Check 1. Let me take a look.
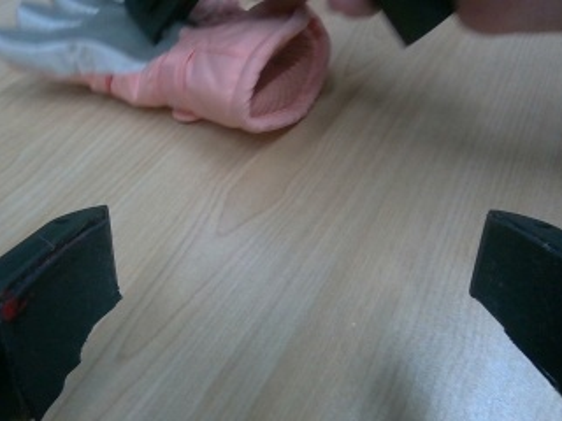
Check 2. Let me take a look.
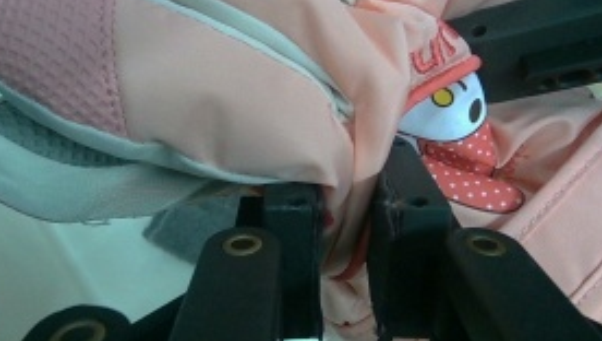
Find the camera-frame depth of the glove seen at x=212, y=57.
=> 69 millimeters
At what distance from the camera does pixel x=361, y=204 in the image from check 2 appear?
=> 84 millimeters
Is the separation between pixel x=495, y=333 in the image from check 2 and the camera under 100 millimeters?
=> yes
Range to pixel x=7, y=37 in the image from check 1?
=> 216 millimeters
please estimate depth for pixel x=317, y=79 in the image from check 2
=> 76 millimeters
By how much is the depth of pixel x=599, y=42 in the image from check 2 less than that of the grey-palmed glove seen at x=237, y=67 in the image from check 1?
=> 75 millimeters
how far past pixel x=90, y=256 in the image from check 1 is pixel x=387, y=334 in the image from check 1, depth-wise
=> 54 millimeters
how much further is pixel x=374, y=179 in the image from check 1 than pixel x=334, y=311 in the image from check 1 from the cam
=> 38 millimeters
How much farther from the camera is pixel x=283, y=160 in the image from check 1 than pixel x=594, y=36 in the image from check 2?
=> 89 millimeters
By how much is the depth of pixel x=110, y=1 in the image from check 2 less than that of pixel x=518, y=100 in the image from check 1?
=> 139 millimeters
